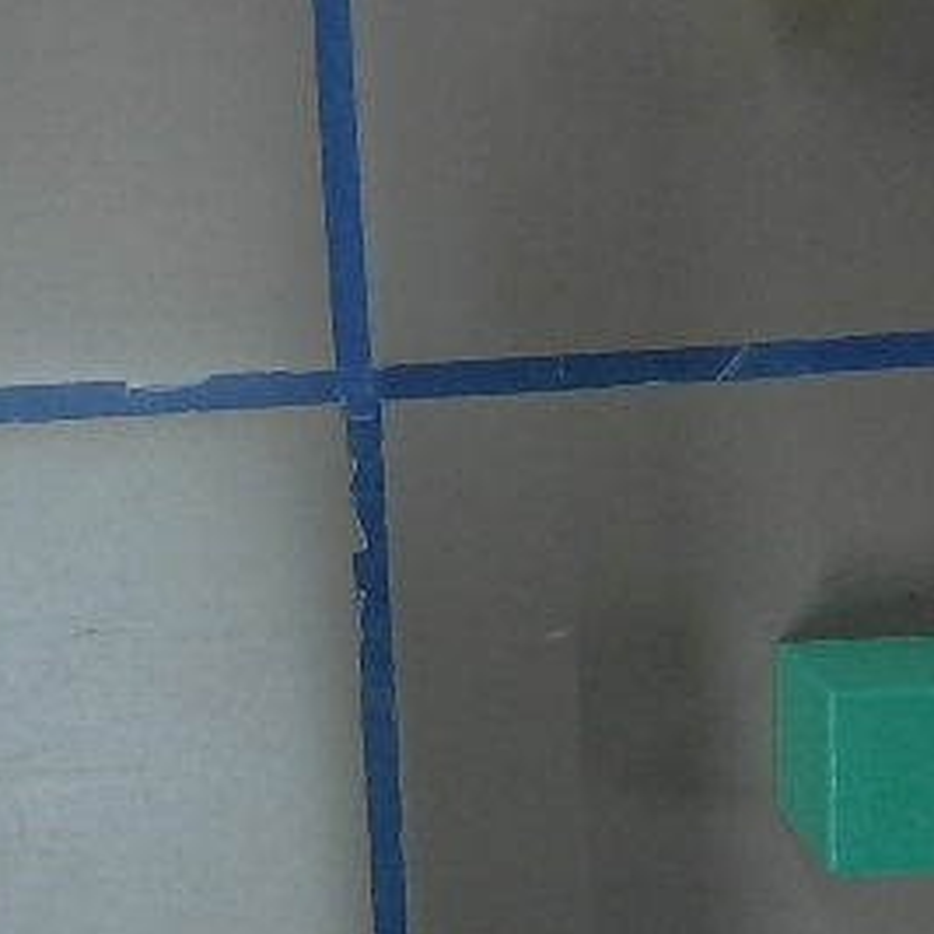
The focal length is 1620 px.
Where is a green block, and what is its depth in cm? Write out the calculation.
Position in the image: (897, 729)
Edge pixels: (897, 641), (897, 872)
Apparent size = 872 - 641 = 231 px
Real size: about 6.2 cm
Depth = focal length * real size / apparent size = 1620 * 6.2 / 231 = 43.5 cm
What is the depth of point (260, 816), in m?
0.462
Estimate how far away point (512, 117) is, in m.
0.435
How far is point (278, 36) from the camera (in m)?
0.431
